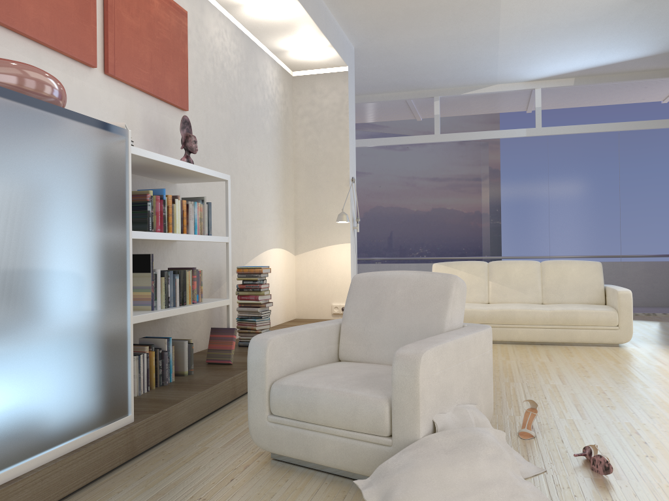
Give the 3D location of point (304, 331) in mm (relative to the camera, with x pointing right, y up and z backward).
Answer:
(-153, -406, -2913)

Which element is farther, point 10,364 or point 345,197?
point 345,197

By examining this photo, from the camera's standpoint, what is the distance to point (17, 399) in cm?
209

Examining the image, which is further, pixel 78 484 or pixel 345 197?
pixel 345 197

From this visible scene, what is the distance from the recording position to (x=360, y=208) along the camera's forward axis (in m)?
14.3

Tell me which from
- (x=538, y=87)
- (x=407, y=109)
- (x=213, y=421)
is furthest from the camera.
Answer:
(x=407, y=109)

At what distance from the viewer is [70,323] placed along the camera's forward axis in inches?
92.9

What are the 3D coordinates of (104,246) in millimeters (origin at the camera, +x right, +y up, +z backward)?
(-1022, 16, -2572)

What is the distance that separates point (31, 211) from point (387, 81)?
7.36 meters

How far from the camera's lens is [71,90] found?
11.0 feet

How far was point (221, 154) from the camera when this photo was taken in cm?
525

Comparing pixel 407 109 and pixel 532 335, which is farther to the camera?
pixel 407 109

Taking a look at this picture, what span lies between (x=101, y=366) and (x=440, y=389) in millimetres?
1468

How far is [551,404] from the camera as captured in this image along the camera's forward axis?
142 inches

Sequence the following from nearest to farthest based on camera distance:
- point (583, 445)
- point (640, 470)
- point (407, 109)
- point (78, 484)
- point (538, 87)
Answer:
point (78, 484) → point (640, 470) → point (583, 445) → point (538, 87) → point (407, 109)

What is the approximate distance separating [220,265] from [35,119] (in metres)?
3.07

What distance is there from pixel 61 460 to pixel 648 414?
3083 mm

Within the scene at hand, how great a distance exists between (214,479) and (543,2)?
19.0 feet

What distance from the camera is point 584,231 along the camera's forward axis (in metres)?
8.74

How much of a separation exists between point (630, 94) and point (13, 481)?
10.0 meters

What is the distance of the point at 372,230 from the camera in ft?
47.2

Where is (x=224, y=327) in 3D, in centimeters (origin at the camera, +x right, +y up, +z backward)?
(-100, -70, -525)

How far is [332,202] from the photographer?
7066 mm
